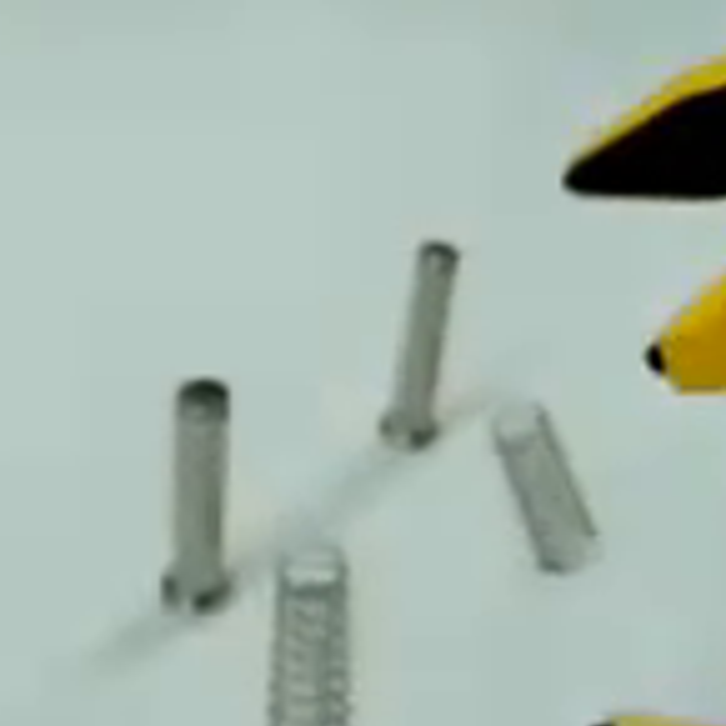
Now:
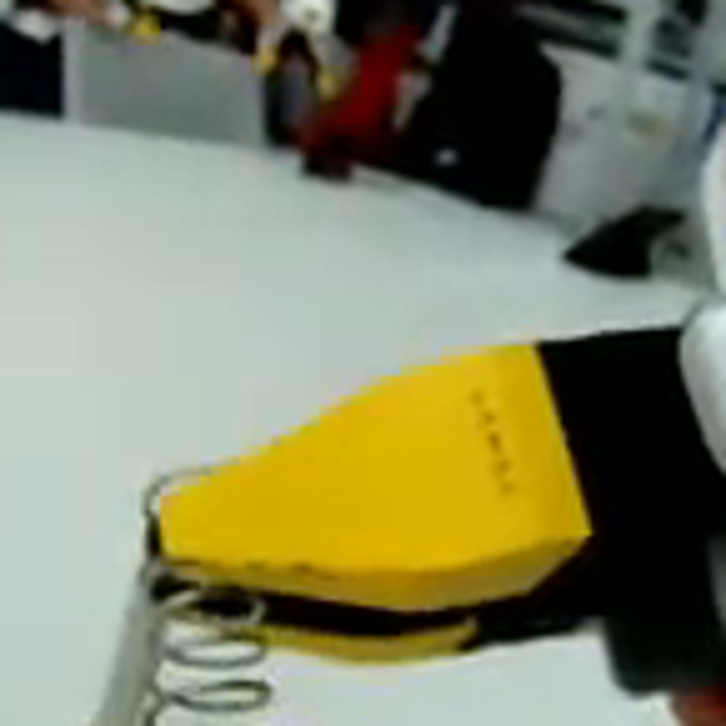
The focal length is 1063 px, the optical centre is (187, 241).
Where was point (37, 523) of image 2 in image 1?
[302, 233]
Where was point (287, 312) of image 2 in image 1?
[491, 2]
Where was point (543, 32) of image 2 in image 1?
out of view
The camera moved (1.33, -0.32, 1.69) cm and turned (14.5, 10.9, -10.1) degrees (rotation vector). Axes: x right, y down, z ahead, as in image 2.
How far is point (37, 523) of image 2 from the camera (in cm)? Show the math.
Same point in image 1: (302, 233)
Lens distortion: too large to triangulate
Estimated depth ≈ 37.1 cm
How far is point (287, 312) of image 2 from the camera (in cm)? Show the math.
Same point in image 1: (491, 2)
Lens distortion: too large to triangulate
Estimated depth ≈ 76.4 cm
